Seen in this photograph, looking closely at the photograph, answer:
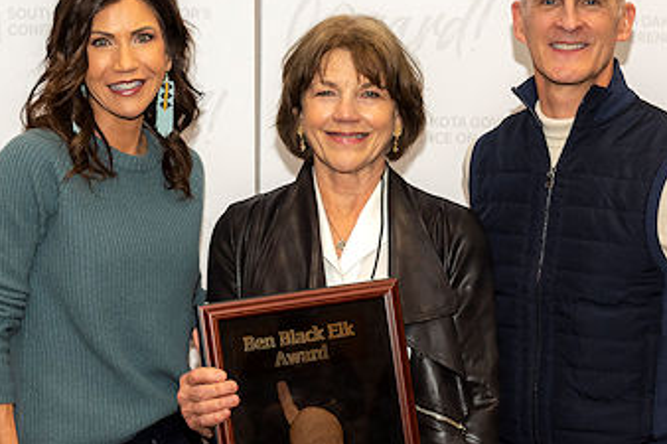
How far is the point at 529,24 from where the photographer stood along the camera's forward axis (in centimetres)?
222

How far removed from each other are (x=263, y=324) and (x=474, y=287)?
45 centimetres

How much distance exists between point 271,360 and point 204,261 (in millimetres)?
1343

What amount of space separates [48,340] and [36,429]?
0.62ft

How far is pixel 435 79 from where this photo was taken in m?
3.16

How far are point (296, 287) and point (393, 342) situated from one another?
0.24m

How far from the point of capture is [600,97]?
215 cm

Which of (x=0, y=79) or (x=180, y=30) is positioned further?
(x=0, y=79)

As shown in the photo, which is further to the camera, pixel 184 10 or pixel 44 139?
pixel 184 10

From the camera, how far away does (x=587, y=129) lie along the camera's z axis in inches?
85.2

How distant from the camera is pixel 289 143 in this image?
7.30 ft

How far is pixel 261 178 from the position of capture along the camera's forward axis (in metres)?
3.18

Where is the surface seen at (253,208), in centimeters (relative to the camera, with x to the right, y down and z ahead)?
(-17, -3, 220)

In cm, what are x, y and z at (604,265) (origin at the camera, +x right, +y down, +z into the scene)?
(54, 9, 210)

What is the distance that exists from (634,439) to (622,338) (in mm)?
206

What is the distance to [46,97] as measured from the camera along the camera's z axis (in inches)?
89.0

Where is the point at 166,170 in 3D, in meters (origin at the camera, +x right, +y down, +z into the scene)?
(-0.38, -0.12, 2.38)

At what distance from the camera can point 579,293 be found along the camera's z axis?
213 cm

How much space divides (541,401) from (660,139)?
0.58 metres

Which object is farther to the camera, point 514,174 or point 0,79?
point 0,79

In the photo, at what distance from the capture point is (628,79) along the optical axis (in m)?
3.17
